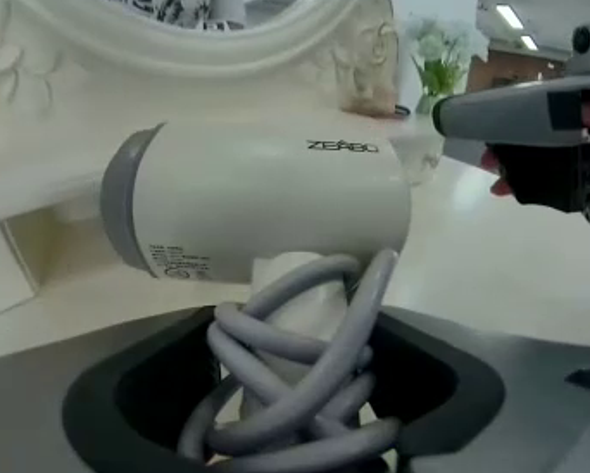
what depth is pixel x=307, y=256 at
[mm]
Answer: The depth is 92 mm.
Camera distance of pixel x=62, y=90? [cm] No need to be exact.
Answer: 16 cm or so.
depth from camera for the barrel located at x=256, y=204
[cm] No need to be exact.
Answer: It's roughly 9 cm from the lens.
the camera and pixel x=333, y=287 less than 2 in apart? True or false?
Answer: False.
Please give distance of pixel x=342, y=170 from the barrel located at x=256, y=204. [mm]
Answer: Around 32 mm, point to point.
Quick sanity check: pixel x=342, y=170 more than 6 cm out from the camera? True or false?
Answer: True.
